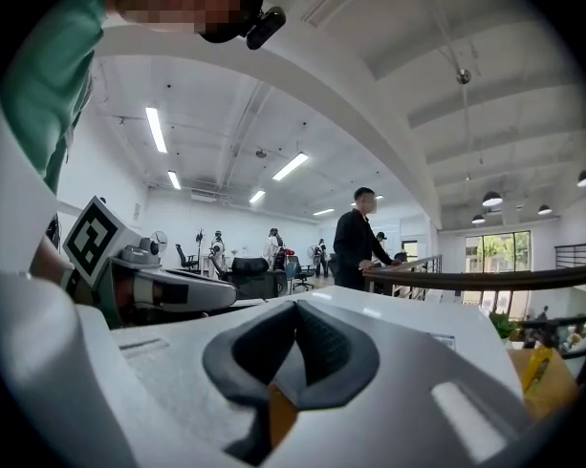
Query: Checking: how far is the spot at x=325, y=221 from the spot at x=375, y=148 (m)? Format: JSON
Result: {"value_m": 4.30}
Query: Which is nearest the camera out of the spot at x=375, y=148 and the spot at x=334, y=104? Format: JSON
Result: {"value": "spot at x=334, y=104"}
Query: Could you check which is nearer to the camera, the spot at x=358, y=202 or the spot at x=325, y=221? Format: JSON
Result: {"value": "spot at x=358, y=202"}
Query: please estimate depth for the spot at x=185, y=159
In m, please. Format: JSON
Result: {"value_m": 3.33}
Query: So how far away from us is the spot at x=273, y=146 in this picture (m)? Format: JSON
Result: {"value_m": 3.08}
